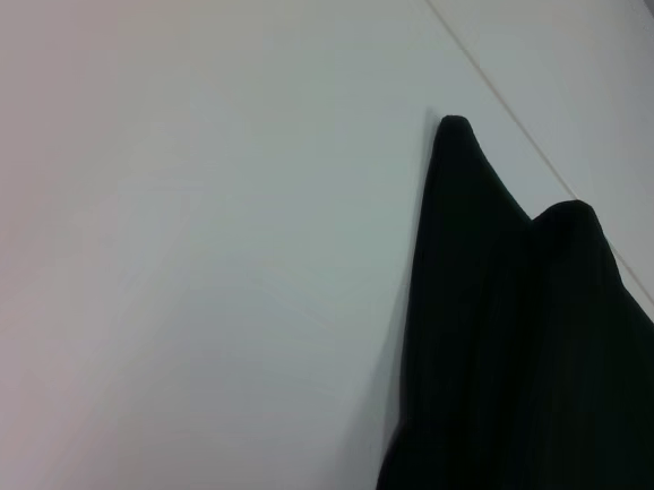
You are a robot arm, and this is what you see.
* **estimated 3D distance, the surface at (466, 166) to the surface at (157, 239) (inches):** 6.9
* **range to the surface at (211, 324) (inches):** 6.8
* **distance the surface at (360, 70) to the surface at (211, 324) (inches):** 5.7
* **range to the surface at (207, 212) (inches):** 7.4
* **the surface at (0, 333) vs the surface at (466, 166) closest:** surface at (0, 333)
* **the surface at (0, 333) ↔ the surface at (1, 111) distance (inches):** 2.0
